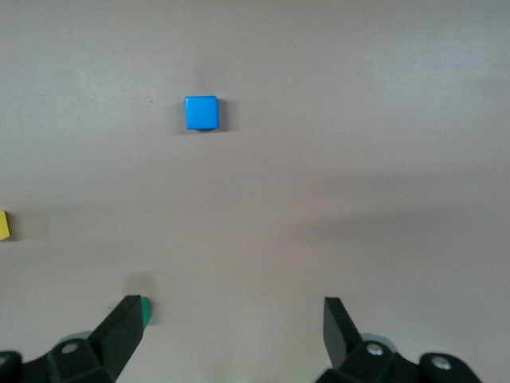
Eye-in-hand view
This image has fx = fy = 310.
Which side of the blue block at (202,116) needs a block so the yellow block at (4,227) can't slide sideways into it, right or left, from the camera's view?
left
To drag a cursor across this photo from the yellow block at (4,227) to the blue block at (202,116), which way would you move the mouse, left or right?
right
